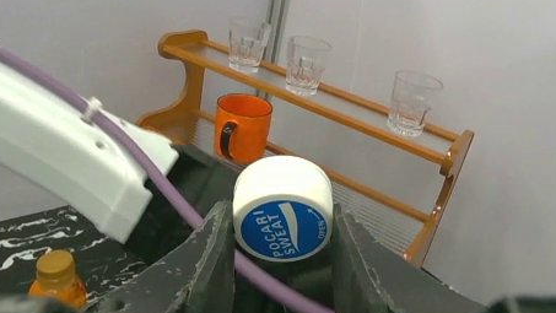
Would nudging the mug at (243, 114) leftward in the camera's view give it more room from the bottle at (58, 282)?
no
Would pulling the mug toward the bottle at (58, 282) mean dragging it to the right in the image?
no
Because of the rack at (183, 120), which side of the frame is the safe lane, left or right?
right
